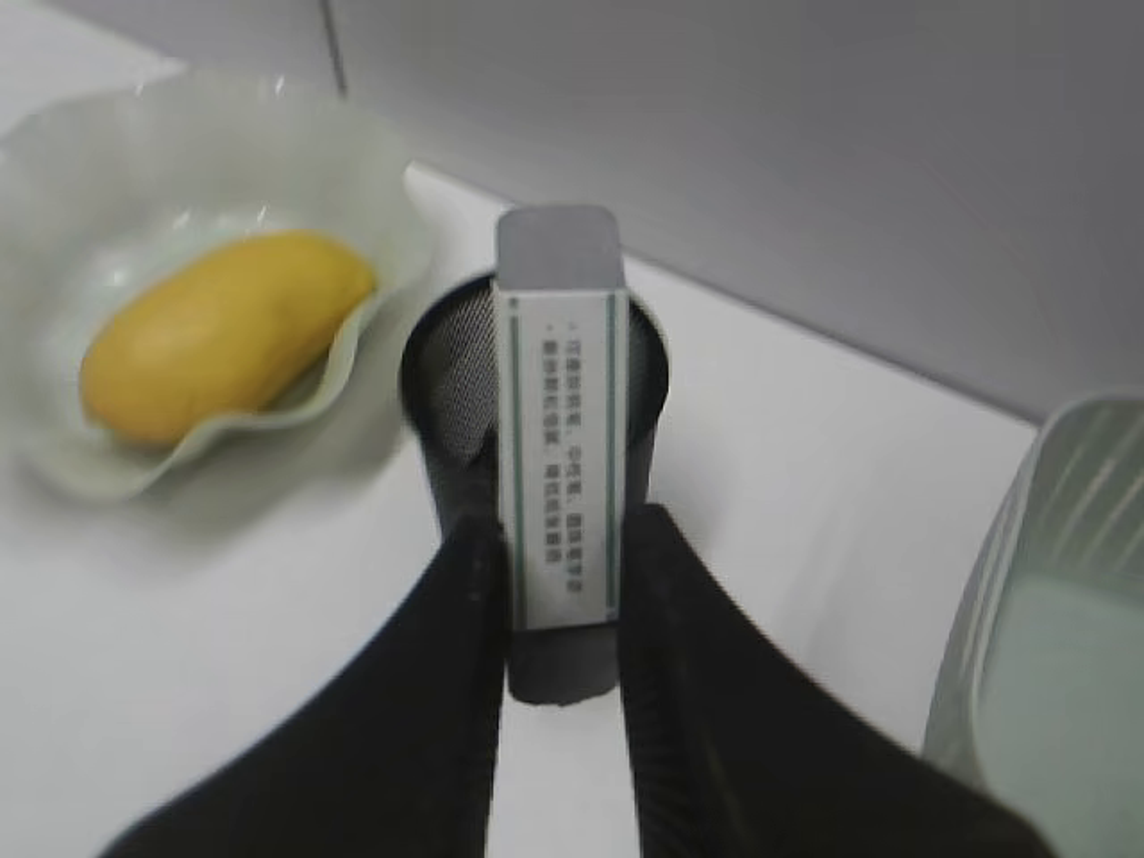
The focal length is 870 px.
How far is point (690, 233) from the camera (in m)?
0.40
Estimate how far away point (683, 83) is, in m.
0.34
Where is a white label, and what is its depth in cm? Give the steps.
Location: (558, 412)
Endpoints: (561, 294), (561, 624)
Apparent span = 624 - 294 = 330 px
Actual span ~ 4.1 cm
Distance from the camera = focal length * actual span / apparent span = 870 * 4.1 / 330 = 10.8 cm
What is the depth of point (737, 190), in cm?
36.8
